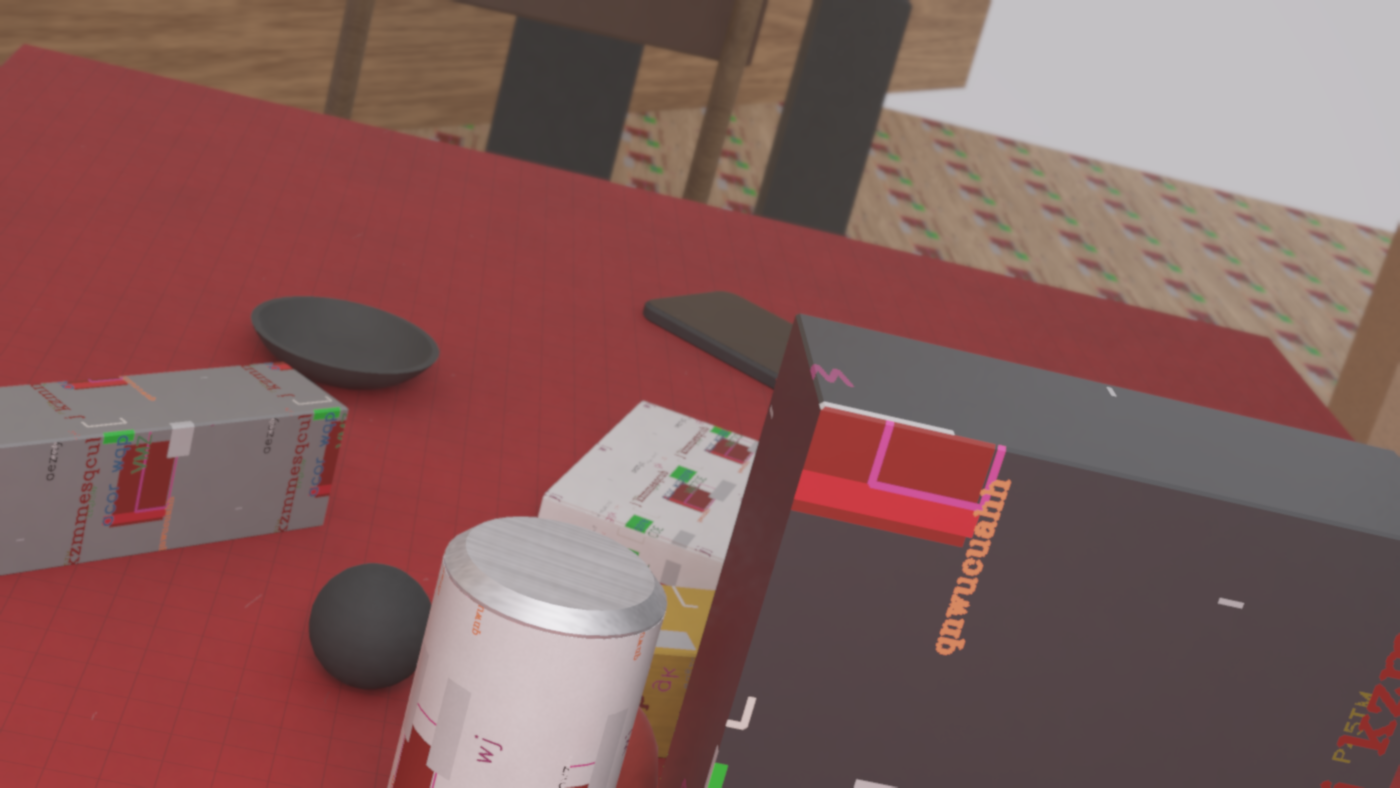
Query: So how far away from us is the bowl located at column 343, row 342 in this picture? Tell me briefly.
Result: The camera is 0.971m from the bowl located at column 343, row 342.
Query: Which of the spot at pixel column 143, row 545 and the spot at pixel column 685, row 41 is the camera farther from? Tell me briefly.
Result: I think the spot at pixel column 685, row 41.
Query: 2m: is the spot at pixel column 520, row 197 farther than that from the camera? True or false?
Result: False
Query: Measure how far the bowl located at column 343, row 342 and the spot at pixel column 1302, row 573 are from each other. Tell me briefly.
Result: About 0.554m.
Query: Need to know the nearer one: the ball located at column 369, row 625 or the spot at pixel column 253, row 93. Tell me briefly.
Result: The ball located at column 369, row 625.
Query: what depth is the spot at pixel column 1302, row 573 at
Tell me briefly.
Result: Maybe 0.502m.
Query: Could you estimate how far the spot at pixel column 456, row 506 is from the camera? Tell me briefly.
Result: 0.858m or so.
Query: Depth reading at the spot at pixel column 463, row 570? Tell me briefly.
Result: I'd say 0.511m.
